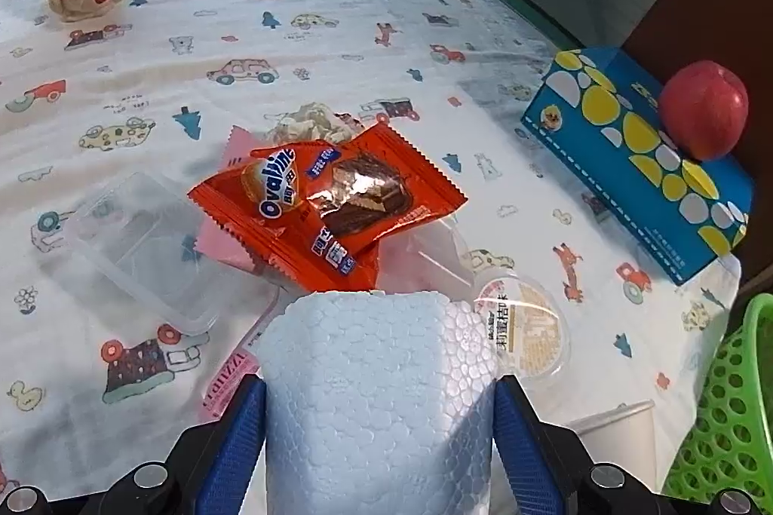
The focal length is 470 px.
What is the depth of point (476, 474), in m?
0.104
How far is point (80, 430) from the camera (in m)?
0.161
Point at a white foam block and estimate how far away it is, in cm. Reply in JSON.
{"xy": [378, 424], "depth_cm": 10.3}
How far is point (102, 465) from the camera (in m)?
0.157
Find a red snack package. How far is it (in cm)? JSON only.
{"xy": [311, 206], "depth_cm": 17.7}
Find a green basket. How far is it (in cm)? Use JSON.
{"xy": [747, 437], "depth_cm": 24.6}
